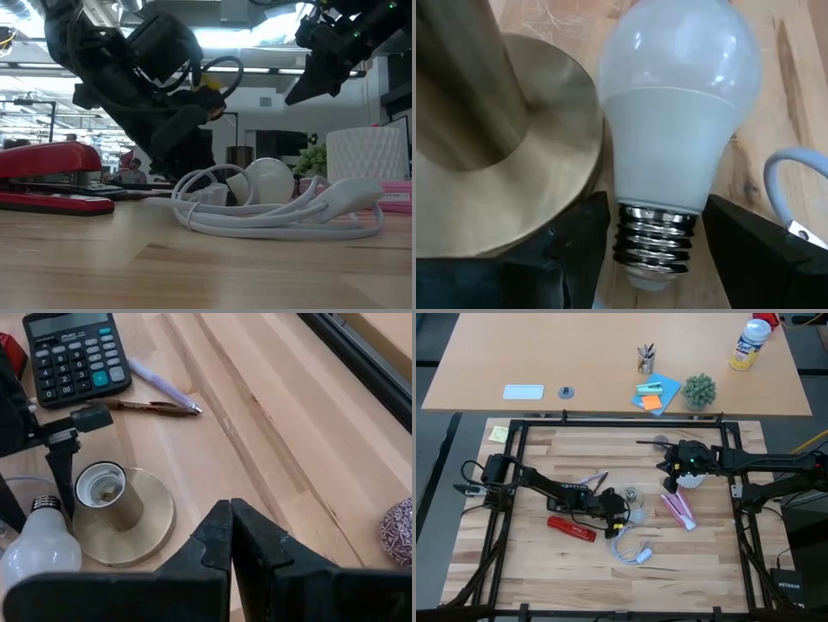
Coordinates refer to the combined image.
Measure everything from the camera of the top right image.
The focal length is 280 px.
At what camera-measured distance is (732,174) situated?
12.1cm

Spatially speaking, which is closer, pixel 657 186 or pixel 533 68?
pixel 657 186

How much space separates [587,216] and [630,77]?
43 millimetres

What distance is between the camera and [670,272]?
3.09 inches

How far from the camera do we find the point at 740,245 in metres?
0.076

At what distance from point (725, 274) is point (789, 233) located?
0.025 meters

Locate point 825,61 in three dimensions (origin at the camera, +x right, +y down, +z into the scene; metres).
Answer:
(0.115, -0.053, 0.156)

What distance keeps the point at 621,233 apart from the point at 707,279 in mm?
42

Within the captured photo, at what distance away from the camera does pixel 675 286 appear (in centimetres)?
9.9

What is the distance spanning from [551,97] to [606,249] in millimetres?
63

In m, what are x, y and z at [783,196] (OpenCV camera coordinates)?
(0.069, 0.018, 0.119)

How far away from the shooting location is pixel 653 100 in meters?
0.079

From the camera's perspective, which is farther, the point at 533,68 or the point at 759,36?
the point at 759,36

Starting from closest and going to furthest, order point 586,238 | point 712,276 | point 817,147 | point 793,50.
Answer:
point 586,238
point 712,276
point 817,147
point 793,50

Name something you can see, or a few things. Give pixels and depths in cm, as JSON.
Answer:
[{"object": "white lightbulb", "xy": [674, 128], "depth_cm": 7.9}]

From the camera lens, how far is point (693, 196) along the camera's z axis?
81 mm

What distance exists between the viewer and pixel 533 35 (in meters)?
0.144

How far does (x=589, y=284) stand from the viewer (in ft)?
0.262
